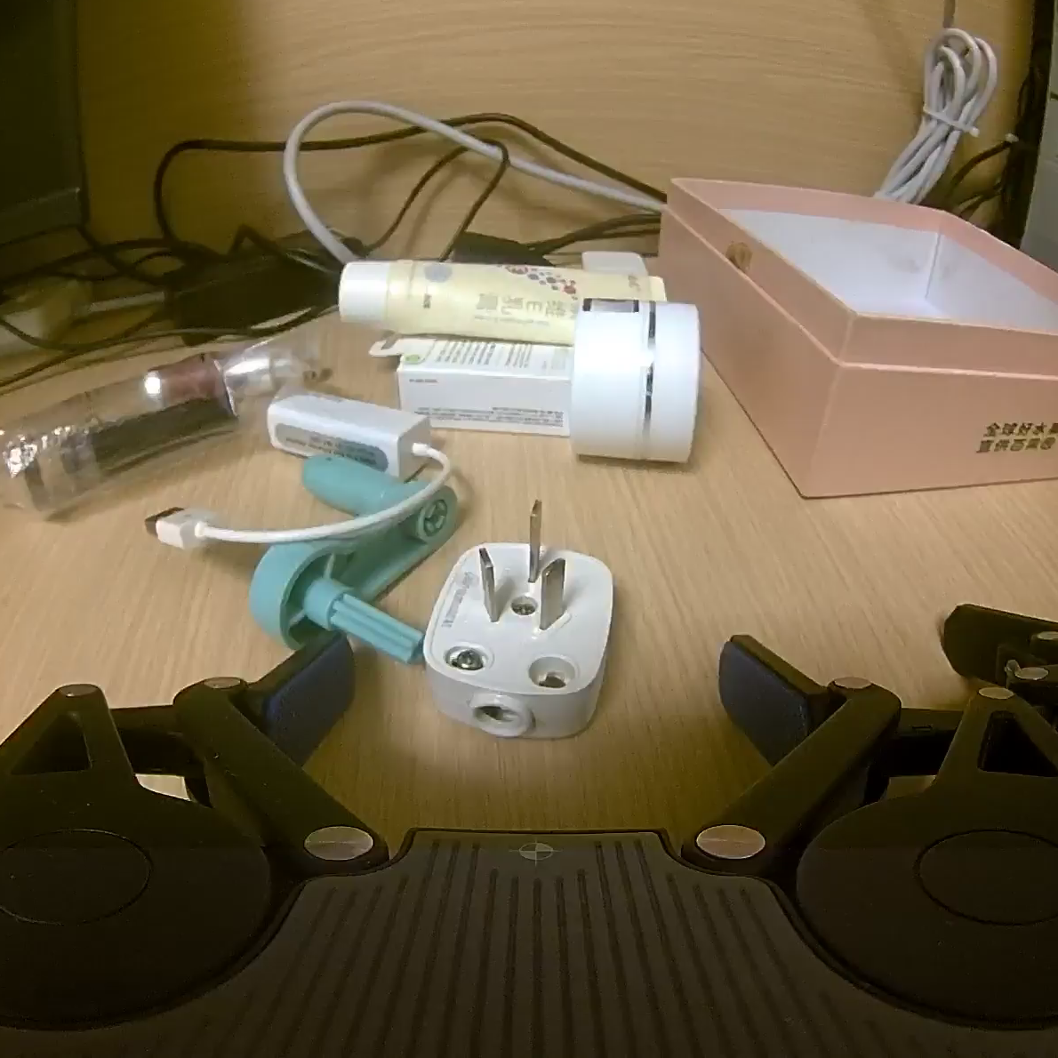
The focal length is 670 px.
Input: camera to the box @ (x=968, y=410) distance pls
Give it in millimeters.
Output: It's about 192 millimeters away.
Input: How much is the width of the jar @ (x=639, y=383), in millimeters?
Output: Something like 38 millimeters.
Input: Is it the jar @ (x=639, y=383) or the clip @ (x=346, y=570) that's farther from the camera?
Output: Probably the jar.
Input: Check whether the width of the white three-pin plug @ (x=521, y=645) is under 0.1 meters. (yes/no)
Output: yes
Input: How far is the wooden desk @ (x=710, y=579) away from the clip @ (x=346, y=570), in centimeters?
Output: The distance is about 10.0 centimeters.
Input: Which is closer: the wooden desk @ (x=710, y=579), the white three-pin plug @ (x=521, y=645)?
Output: The white three-pin plug.
